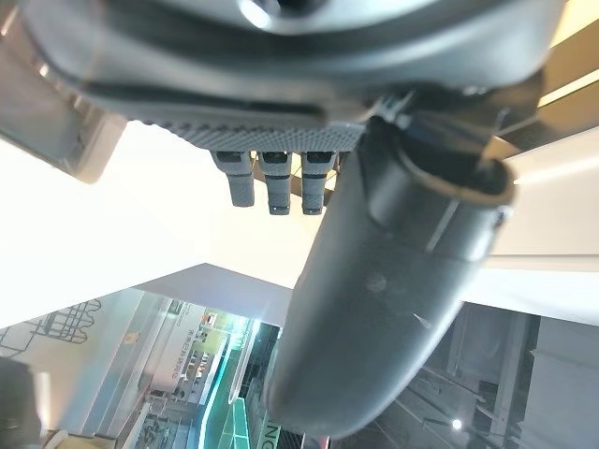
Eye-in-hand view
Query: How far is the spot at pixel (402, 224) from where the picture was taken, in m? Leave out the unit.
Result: 0.05
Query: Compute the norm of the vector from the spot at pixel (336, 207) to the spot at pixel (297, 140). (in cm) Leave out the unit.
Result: 3
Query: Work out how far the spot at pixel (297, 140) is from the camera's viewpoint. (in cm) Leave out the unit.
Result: 9
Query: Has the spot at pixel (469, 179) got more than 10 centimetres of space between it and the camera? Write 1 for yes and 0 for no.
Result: 0
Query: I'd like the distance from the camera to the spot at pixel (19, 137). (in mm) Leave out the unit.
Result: 153
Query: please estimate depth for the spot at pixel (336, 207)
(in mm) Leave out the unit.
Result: 62
